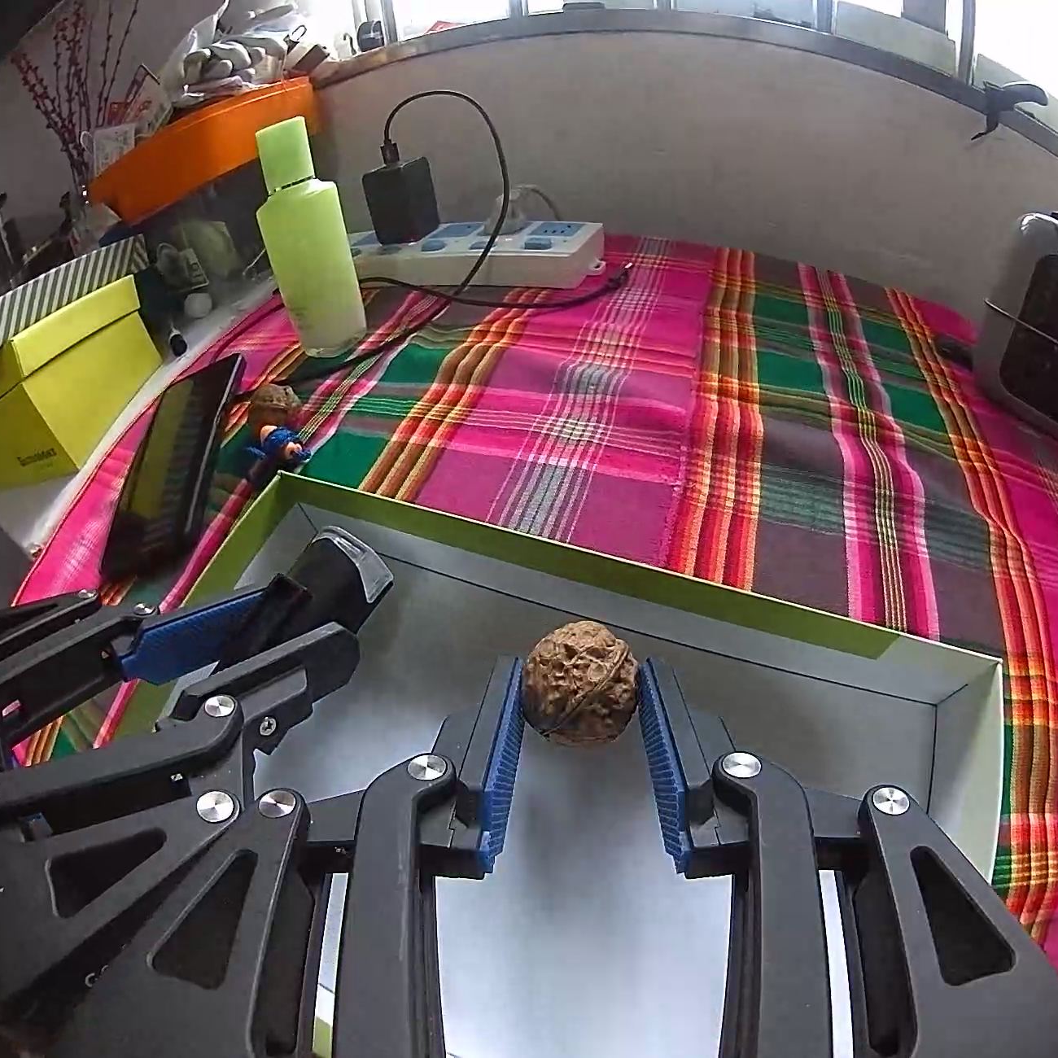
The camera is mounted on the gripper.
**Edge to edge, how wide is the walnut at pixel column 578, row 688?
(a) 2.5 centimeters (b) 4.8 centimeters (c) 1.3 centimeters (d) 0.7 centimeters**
(a)

